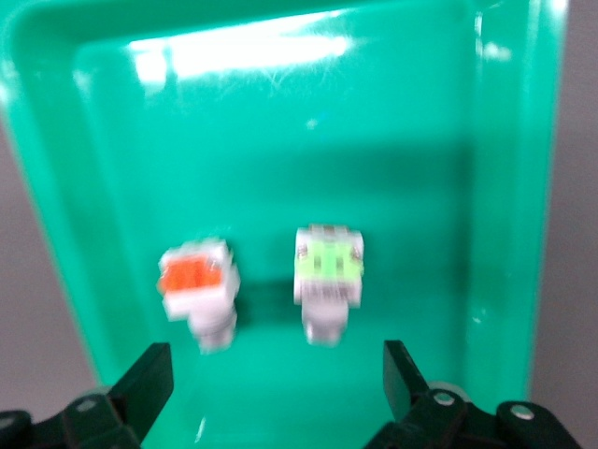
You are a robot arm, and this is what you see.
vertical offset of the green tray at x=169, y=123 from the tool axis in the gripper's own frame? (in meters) It's 0.118m up.
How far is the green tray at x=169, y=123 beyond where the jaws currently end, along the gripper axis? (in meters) The green tray at x=169, y=123 is 0.054m ahead.
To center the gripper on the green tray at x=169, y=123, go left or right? For the green tray at x=169, y=123, it's left.
